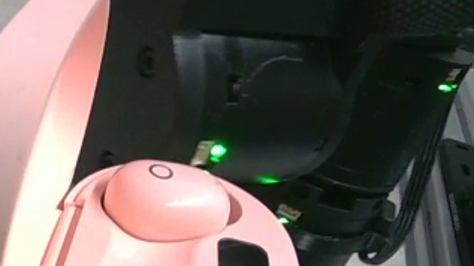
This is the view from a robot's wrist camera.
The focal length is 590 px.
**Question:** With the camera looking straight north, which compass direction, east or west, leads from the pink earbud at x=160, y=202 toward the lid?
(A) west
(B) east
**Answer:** (A) west

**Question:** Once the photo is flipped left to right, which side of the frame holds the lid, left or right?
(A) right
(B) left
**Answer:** (A) right

